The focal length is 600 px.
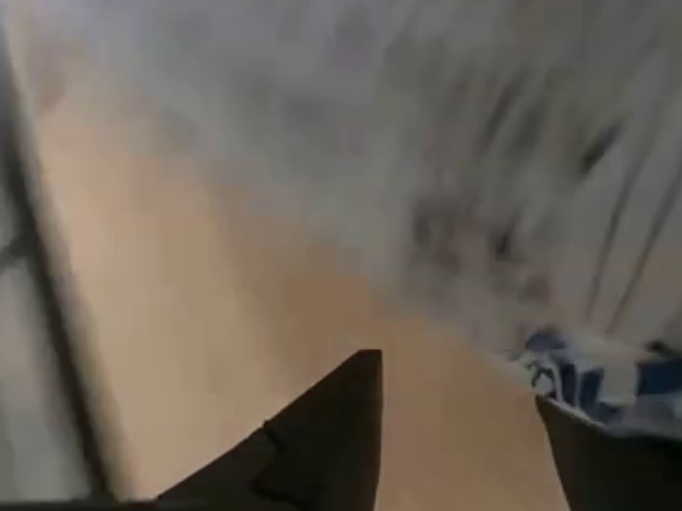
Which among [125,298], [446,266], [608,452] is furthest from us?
[125,298]

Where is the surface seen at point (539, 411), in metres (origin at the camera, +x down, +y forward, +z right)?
(0.027, 0.100, 0.034)

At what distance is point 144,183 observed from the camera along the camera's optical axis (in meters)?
0.16

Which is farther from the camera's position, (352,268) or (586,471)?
(352,268)

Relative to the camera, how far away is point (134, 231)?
163 millimetres

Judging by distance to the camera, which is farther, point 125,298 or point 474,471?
point 125,298

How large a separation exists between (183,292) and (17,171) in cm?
7.8

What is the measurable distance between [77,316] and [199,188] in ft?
0.18

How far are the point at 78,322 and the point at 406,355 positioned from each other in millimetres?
99

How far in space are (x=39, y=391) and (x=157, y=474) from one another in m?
0.05

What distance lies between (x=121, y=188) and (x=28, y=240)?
1.61 inches

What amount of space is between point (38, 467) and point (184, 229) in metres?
0.08

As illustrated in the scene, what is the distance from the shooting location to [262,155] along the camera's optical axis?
0.462 ft

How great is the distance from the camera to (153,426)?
15.2 centimetres

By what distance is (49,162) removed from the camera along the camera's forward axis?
0.606ft

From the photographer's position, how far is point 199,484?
0.06 metres

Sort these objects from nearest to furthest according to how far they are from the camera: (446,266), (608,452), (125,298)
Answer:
(608,452), (446,266), (125,298)

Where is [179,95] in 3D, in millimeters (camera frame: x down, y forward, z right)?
(-39, 158, -39)

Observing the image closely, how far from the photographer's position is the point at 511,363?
0.10 metres

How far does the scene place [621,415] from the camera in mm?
76

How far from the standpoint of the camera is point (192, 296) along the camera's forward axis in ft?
0.49

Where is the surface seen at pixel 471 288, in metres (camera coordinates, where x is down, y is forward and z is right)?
(0.006, 0.110, 0.024)
